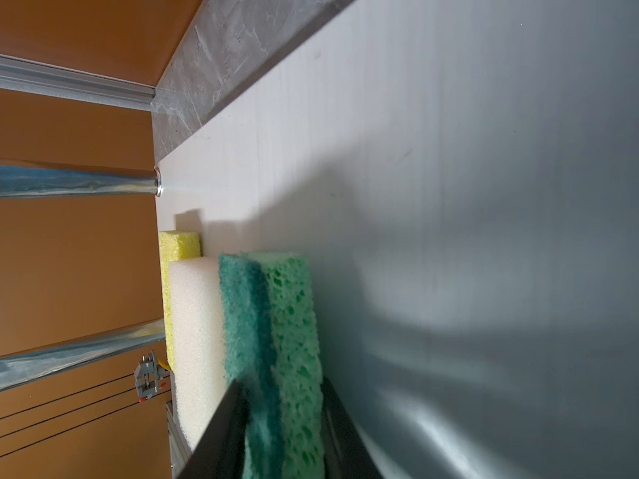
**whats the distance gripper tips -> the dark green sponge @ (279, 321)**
Around 3.2 centimetres

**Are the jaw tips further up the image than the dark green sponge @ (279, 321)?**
No

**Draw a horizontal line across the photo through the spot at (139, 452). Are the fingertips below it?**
No

